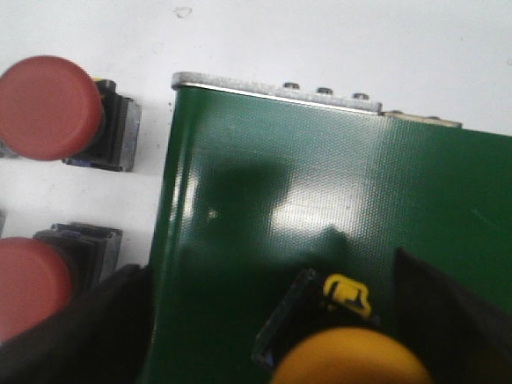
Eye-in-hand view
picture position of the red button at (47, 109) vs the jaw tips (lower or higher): Higher
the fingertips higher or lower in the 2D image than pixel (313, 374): Higher
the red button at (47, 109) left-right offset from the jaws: Left: 7.9 cm
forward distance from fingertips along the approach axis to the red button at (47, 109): 6.1 cm
